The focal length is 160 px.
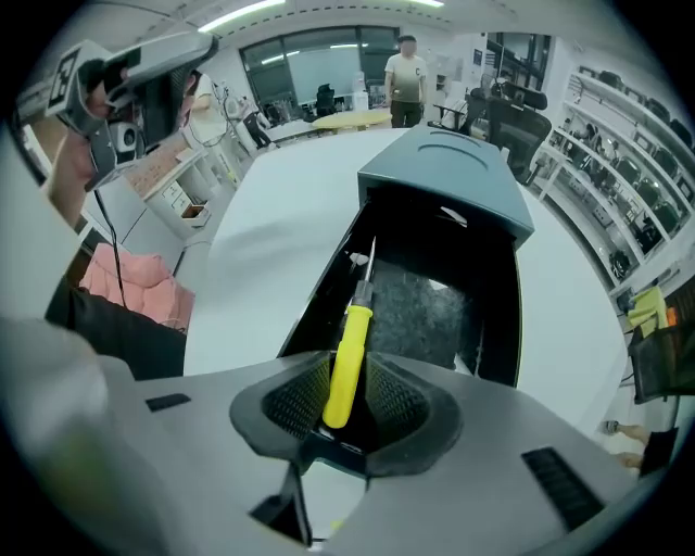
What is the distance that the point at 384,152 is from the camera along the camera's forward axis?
15.4 cm

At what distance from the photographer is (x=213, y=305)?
0.519ft

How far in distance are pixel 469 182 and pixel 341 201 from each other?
16.7 centimetres

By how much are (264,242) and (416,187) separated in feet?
0.613

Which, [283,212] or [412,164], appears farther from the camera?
[283,212]

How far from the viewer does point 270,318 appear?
145mm

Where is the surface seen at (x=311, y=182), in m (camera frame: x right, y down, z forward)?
(-0.067, -0.164, 0.274)

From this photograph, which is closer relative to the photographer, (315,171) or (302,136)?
(315,171)

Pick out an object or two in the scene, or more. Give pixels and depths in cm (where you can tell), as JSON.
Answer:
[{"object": "open box", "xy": [447, 179], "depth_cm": 11.9}, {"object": "screwdriver", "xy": [350, 337]}]

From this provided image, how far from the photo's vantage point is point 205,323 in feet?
0.483

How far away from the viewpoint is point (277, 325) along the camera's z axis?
14.1 cm

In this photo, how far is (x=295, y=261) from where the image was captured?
0.179 m

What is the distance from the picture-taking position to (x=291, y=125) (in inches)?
115.84

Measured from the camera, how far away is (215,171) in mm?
2241

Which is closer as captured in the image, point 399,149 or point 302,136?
point 399,149

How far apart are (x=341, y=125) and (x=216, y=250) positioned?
45.99 inches

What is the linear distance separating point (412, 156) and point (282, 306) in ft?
0.664

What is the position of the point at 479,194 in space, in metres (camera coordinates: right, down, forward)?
(0.107, -0.063, 0.105)
